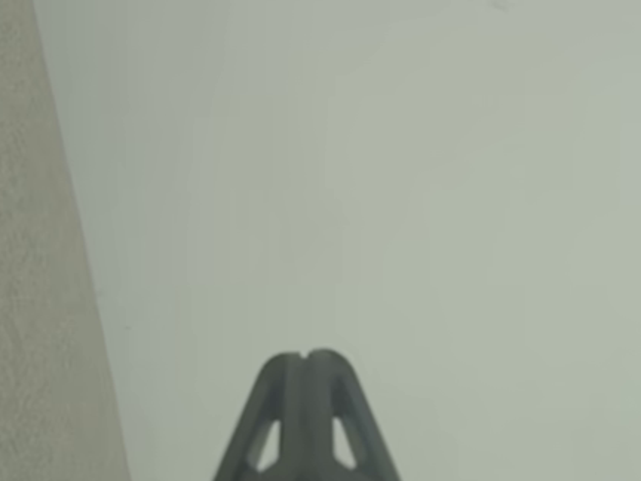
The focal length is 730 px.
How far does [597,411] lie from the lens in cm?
71.4

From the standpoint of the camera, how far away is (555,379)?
0.699 m

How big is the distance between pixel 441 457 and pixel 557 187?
31.4 cm

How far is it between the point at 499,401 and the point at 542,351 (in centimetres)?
7.1

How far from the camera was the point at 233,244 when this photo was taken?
0.640 metres

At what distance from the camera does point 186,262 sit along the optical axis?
649 millimetres

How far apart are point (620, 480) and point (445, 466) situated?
191 millimetres

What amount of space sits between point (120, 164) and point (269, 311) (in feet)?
0.605

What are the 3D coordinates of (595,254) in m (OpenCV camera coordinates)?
(0.241, 0.013, 0.636)

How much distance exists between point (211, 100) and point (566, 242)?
1.059 feet

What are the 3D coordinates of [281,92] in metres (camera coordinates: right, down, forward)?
(-0.032, -0.113, 0.580)

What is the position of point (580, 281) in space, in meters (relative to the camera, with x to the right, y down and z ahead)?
(0.233, 0.037, 0.649)

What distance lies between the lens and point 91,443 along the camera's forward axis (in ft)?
1.275

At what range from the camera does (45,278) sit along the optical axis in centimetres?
34.0

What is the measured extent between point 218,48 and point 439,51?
0.166 meters

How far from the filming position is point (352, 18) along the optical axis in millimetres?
553

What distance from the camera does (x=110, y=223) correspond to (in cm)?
63.2

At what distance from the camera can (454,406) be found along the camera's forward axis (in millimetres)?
717
